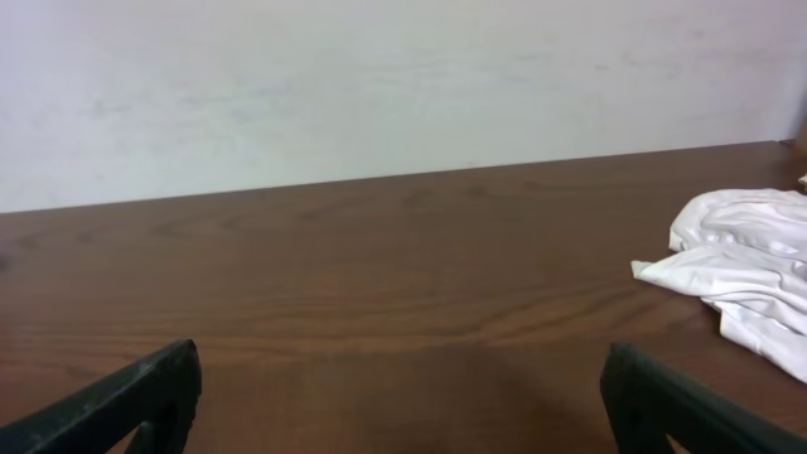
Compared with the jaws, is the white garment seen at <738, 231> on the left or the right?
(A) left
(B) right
(B)

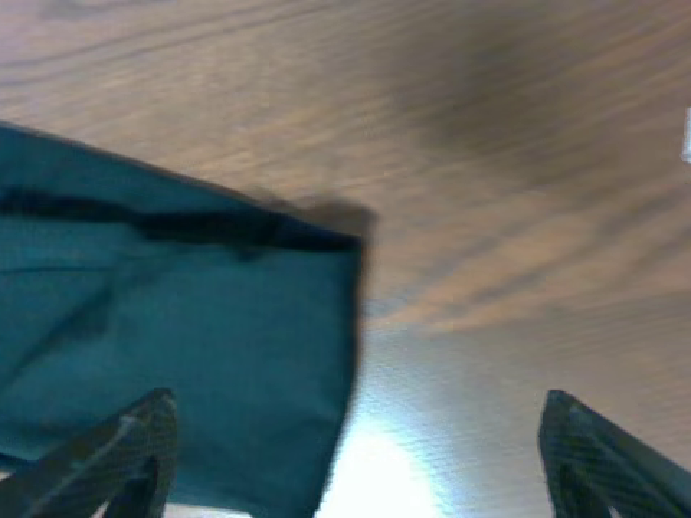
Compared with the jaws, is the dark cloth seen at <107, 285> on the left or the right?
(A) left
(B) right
(A)

